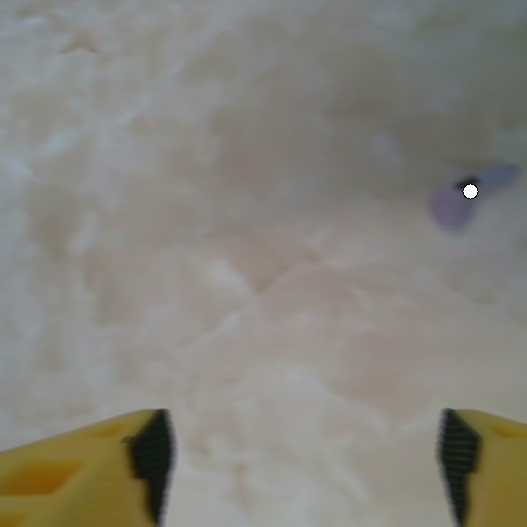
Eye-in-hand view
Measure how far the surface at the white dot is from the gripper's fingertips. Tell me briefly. 11.1 centimeters from the fingertips.
